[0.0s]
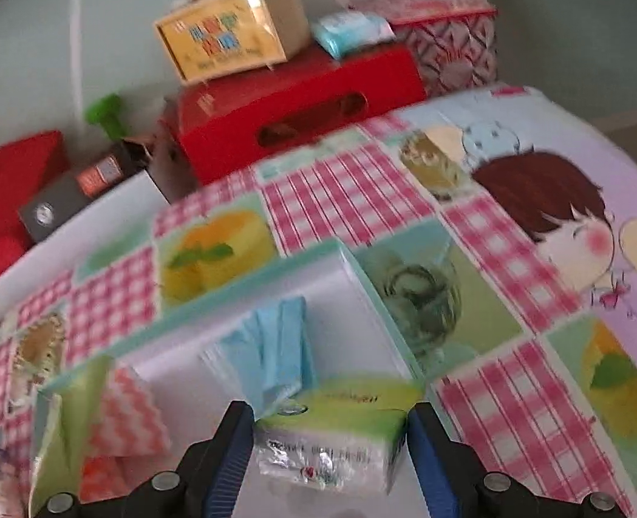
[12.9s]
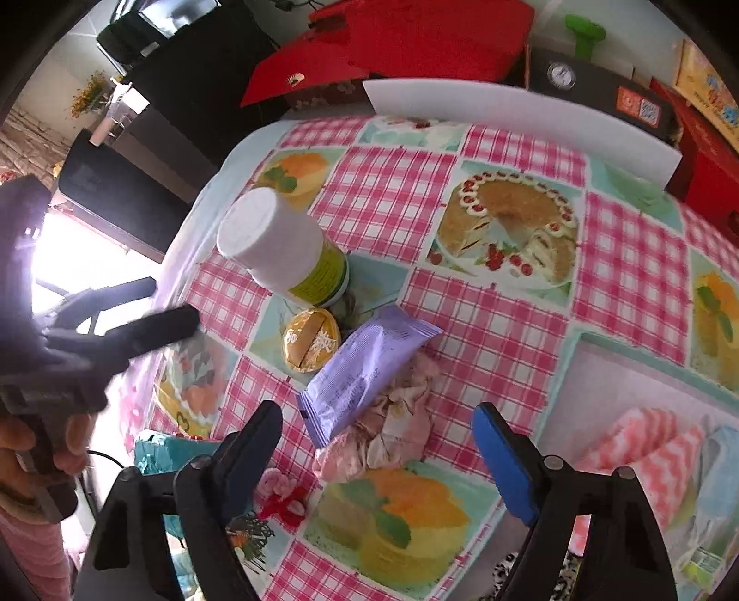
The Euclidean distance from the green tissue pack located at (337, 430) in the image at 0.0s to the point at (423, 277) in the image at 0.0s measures 166 mm.
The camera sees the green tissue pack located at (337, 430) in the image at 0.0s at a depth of 100 mm.
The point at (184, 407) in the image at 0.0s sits 228 mm from the camera.
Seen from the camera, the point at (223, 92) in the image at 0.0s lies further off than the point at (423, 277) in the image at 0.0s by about 248 mm.
